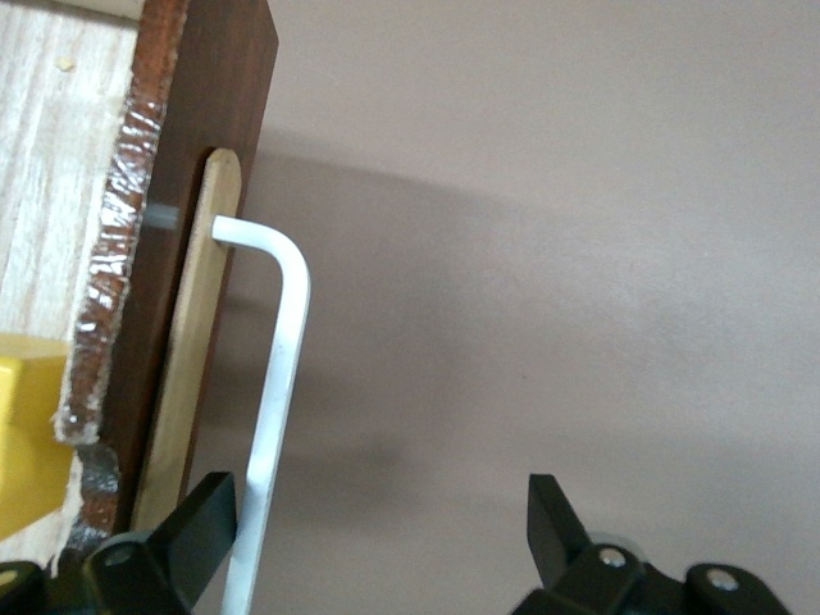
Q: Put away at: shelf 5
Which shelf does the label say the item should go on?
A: The label says it should go on shelf 5.
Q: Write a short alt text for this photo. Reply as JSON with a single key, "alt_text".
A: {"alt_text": "Close view from a robot gripper of a white handle on a dark brown wooden panel, beside a plain pale surface"}
Q: What's the range from the camera to the white handle at (276, 385)? A rough figure will do.
A: In camera coordinates, the white handle at (276, 385) has a depth of 141 mm.
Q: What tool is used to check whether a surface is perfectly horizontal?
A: A spirit level
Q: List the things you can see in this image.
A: There is a dark brown wooden panel, a strip of light wood, a white handle, something yellow, two black gripper fingers and a plain greyish surface.
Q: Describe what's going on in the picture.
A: A black gripper is close to a white handle fixed to the front of an open wooden drawer or cabinet, with something yellow inside it.
Q: Which way should I jog the tool to line it up with the white handle at (276, 385), left or right?
A: Measured against the claw, the white handle at (276, 385) lies left.
